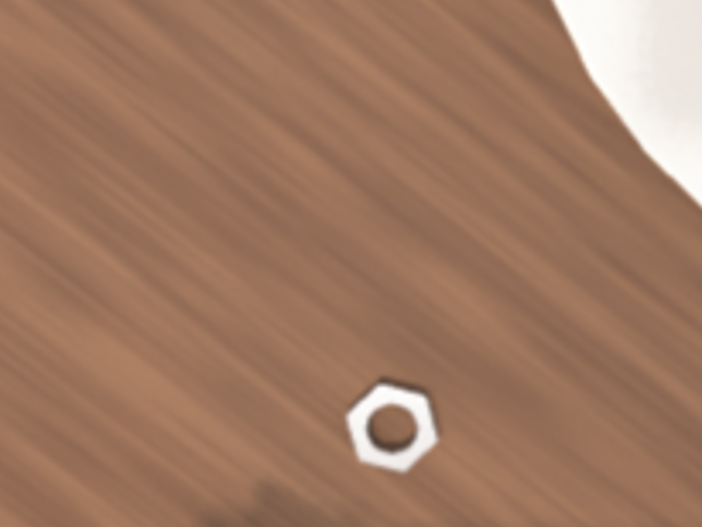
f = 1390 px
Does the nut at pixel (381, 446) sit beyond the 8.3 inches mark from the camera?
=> yes
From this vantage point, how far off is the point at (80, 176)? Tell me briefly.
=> Around 11.1 inches.
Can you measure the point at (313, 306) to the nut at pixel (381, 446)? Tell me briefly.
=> 1.3 inches
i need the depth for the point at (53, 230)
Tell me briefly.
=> Around 11.2 inches.
